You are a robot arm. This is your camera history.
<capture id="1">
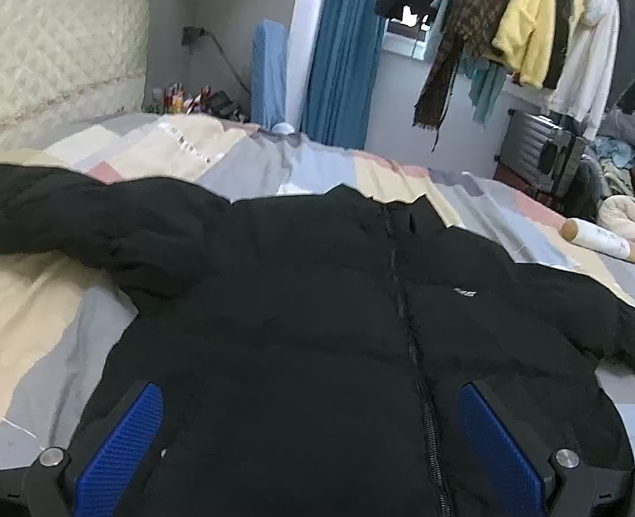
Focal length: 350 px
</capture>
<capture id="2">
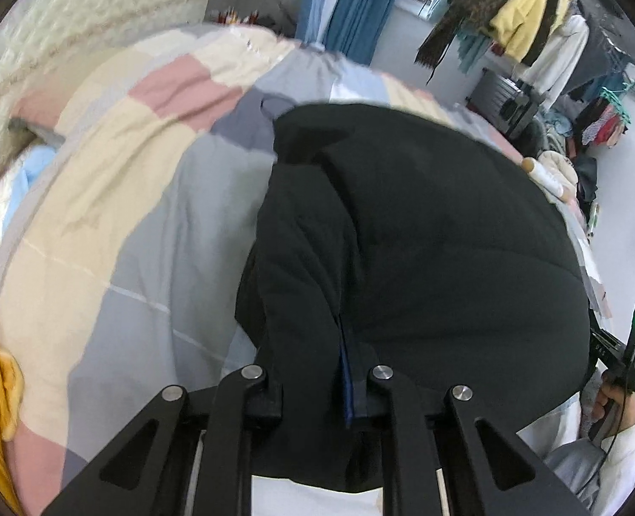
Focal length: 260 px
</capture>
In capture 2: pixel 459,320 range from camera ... 11.4 centimeters
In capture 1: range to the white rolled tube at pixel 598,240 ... 76.3 centimeters
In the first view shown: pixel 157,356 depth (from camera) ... 27.4 centimeters
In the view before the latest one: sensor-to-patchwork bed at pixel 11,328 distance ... 27.2 centimeters
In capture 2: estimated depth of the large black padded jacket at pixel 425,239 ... 12.9 centimeters
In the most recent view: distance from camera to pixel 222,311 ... 21.0 centimeters
